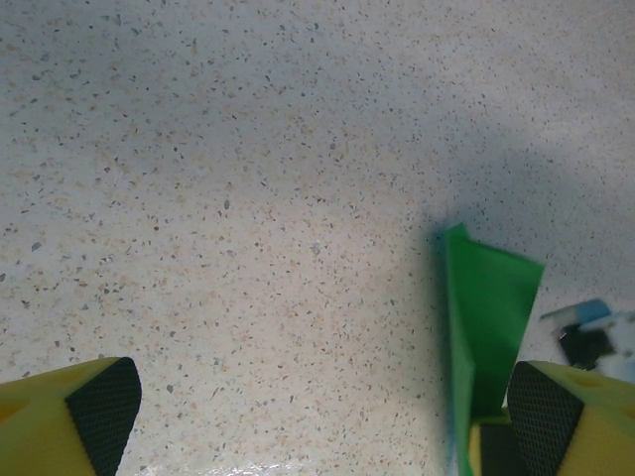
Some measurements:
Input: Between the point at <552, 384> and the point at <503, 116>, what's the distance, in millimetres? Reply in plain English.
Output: approx 337 mm
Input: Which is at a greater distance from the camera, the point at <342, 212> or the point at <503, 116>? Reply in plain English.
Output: Probably the point at <503, 116>.
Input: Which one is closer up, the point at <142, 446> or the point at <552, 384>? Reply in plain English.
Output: The point at <552, 384> is closer to the camera.
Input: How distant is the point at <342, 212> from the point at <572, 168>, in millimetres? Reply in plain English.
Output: Looks like 296 mm.
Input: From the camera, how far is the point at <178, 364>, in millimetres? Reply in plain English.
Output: The depth is 208 mm.
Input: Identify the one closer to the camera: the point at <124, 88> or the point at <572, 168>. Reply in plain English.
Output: It looks like the point at <124, 88> is nearer.
